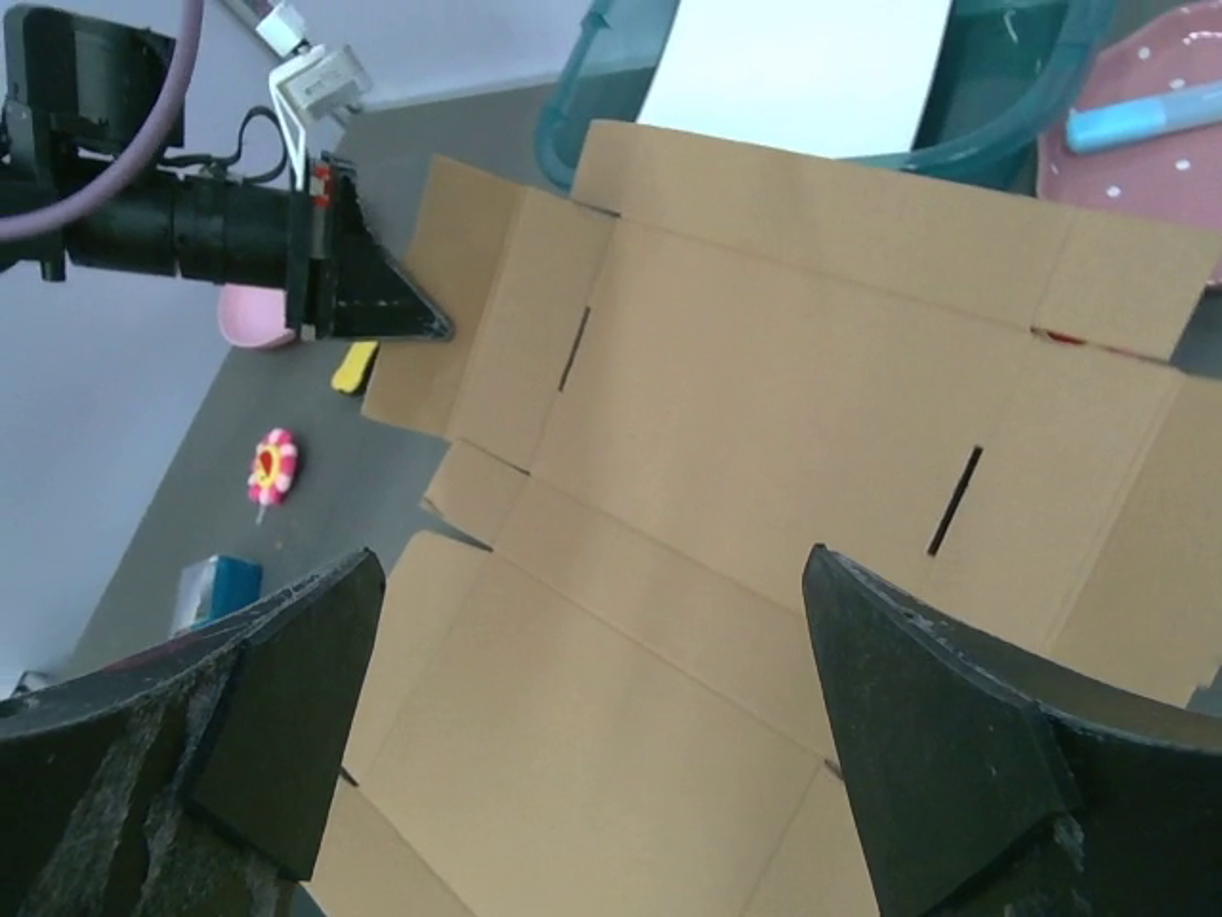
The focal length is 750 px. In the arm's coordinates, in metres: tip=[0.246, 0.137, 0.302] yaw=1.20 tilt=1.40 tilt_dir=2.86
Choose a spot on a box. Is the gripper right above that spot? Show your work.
Box: at (732, 373)
Where the gripper would land: (857, 754)
Offset right in the image: about -0.032 m
Offset up in the image: about 0.211 m
Image right, in the arm's axes = (cos(yaw), sin(yaw)) = (cos(1.20), sin(1.20)) = (0.362, 0.932)
Image up, in the arm's axes = (-sin(yaw), cos(yaw)) = (-0.932, 0.362)
Move = offset right * image right + offset up * image up = -0.032 * (0.362, 0.932) + 0.211 * (-0.932, 0.362) = (-0.208, 0.047) m
New position = tip + move = (0.246, 0.137) + (-0.208, 0.047) = (0.038, 0.184) m
Distance to move = sqrt((-0.208)^2 + 0.047^2) = 0.213 m
Lined up (within 0.02 m)? 0.213 >= 0.02, so no
